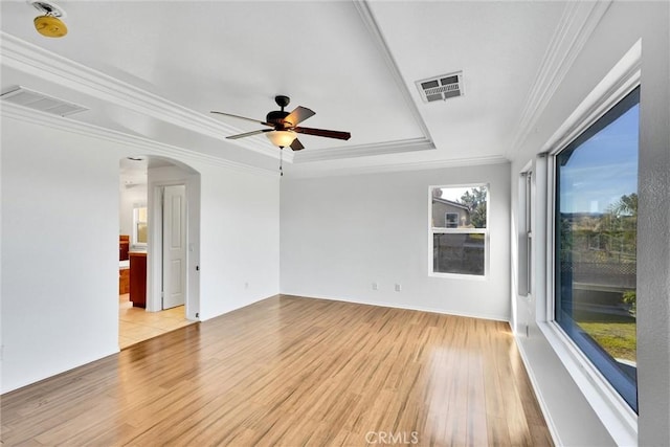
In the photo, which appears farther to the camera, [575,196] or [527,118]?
[527,118]

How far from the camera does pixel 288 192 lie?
608cm

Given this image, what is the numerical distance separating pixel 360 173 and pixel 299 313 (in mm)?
2617

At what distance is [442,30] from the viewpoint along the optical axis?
5.34 feet

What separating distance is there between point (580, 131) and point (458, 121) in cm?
126

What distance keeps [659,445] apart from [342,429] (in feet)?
5.74

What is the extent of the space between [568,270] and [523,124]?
1440 mm

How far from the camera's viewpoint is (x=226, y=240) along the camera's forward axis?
192 inches

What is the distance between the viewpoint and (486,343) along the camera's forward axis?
362 centimetres

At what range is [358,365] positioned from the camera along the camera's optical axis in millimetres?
3109

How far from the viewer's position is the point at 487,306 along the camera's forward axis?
4.54 m

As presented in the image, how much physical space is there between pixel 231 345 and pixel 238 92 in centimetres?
277

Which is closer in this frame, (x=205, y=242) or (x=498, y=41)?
(x=498, y=41)

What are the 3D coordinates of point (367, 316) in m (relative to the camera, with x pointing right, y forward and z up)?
(0.51, 4.71, -1.45)

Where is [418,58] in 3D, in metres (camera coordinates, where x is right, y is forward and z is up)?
(0.51, 1.86, 1.02)

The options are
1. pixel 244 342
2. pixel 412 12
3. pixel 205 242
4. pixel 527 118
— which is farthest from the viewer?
pixel 205 242

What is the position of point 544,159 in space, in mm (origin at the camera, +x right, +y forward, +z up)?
(1772, 2557, 539)

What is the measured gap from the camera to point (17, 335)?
8.59 feet

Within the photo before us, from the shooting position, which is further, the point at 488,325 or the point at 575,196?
the point at 488,325

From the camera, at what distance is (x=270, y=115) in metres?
2.52

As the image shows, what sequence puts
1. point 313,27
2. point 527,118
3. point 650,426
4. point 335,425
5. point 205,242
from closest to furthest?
point 650,426 → point 313,27 → point 335,425 → point 527,118 → point 205,242

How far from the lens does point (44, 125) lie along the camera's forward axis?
9.05 feet

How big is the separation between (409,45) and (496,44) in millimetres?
509
